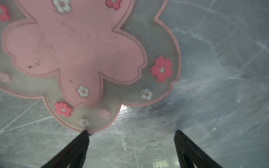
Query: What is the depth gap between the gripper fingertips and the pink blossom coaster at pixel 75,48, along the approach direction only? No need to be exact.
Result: 10 millimetres.
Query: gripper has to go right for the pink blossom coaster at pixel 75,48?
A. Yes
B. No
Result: B.
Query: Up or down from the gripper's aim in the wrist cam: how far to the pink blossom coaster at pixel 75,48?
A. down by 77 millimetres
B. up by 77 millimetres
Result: B.
